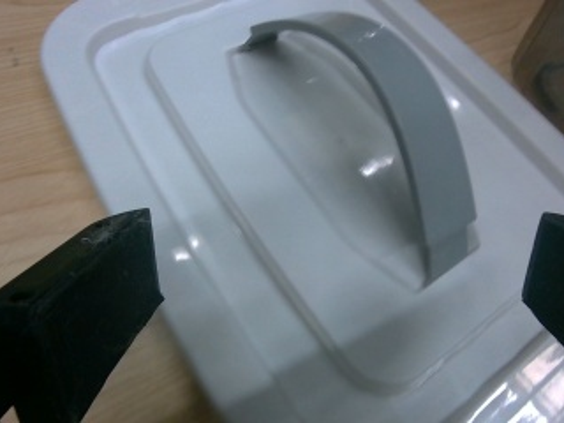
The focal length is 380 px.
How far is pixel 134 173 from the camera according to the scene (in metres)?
0.150

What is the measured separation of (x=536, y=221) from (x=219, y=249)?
128mm

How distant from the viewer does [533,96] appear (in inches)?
7.09

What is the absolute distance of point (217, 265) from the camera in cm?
13.7

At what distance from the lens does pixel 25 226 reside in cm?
14.0

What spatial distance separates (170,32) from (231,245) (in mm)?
114

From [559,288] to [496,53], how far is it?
0.164m

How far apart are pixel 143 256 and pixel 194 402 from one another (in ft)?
0.199

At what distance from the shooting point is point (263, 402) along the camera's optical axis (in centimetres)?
11.8

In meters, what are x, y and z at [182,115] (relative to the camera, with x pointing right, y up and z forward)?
(-0.042, 0.041, 0.164)

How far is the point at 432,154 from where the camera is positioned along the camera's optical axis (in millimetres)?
117

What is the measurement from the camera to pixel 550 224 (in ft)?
0.244

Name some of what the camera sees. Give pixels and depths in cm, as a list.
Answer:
- grey arched handle (411, 150): 11.3 cm

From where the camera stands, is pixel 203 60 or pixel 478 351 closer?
pixel 478 351

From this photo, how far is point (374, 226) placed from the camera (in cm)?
14.6

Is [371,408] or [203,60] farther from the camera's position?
[203,60]

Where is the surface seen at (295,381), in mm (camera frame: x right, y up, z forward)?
(4, -54, 121)

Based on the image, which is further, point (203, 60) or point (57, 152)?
point (203, 60)
